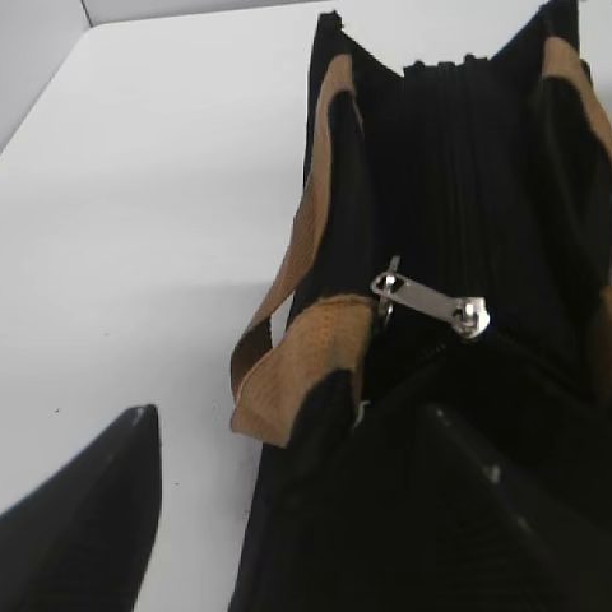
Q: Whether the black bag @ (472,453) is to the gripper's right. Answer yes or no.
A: yes
